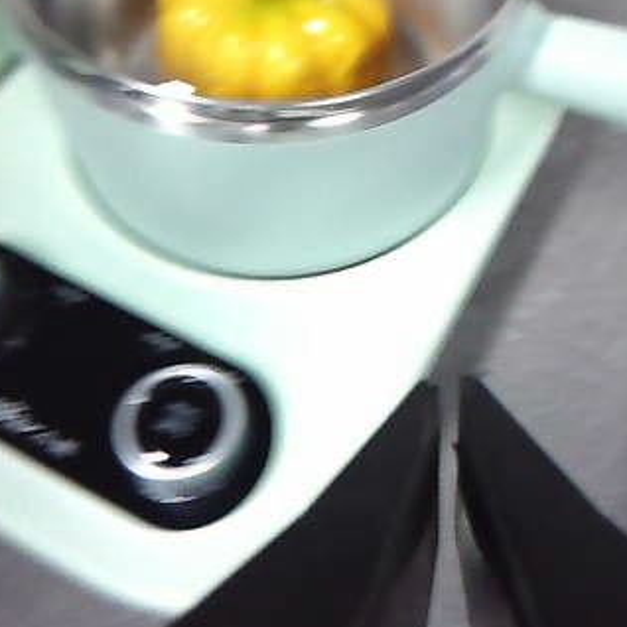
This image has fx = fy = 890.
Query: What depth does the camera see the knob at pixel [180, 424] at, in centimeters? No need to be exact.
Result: 25
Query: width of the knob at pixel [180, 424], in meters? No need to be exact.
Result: 0.04
